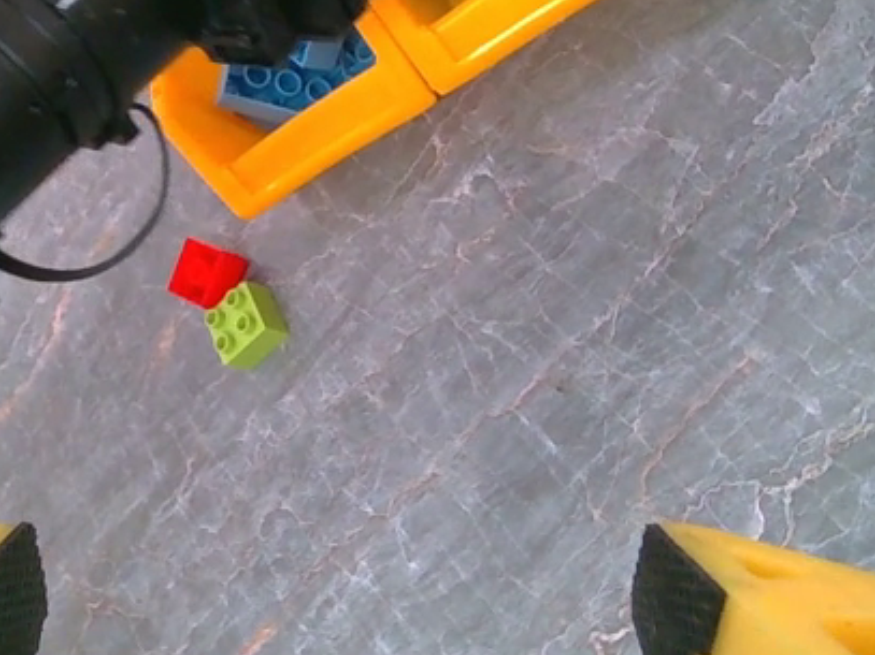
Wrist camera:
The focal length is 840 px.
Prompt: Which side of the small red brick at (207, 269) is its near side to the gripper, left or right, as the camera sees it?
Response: Right.

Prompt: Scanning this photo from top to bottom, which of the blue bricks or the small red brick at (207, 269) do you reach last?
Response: The small red brick.

